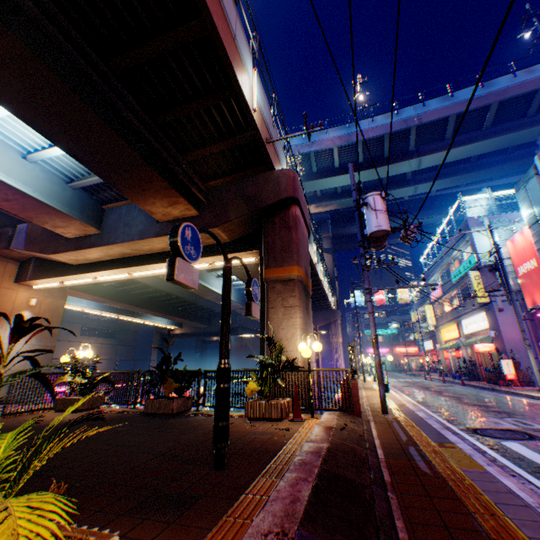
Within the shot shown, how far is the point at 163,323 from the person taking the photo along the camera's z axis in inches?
1647

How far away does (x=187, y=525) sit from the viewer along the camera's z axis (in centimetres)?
246

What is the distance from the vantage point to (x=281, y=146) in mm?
13180

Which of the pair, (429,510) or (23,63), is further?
(23,63)

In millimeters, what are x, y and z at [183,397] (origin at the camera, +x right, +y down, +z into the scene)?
(-2683, 3965, 8375)

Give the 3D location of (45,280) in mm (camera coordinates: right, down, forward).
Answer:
(-13022, 613, 15695)

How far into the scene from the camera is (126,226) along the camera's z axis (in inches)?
505

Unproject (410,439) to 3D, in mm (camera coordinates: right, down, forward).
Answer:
(3014, 3630, 5793)

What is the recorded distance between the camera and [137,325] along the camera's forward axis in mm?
57781

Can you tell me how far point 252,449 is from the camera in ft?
15.3

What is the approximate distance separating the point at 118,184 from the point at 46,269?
9.92 metres

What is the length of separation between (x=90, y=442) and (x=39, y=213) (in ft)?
35.3

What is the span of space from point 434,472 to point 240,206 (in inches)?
390

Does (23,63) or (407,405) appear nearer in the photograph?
(23,63)

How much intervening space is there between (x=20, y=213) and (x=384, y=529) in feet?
51.4

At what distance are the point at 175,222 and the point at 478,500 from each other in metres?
12.1

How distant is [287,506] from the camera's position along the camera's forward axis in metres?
2.63

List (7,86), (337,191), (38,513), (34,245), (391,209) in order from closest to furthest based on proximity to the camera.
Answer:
(38,513) → (7,86) → (34,245) → (337,191) → (391,209)

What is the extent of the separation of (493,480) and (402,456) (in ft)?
4.25

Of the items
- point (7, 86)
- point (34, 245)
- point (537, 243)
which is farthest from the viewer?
point (537, 243)

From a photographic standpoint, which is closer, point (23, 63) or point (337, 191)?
point (23, 63)

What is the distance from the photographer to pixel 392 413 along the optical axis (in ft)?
28.6

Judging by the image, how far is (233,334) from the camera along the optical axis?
45094 millimetres
